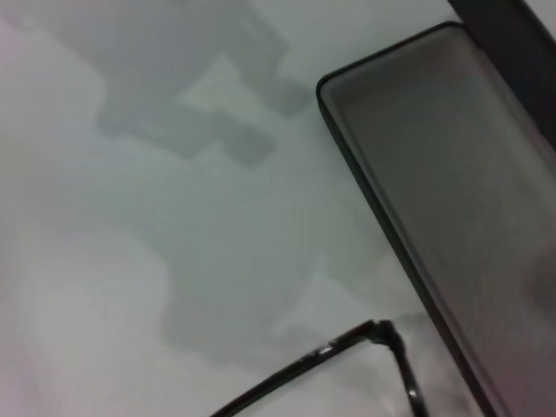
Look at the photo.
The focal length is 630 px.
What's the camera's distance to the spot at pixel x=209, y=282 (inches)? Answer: Maybe 10.0 inches.
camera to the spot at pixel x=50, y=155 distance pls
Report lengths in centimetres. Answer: About 28.6 centimetres.
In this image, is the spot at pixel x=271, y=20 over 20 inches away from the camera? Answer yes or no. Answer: no
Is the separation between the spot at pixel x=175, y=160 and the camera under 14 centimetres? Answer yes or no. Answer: no
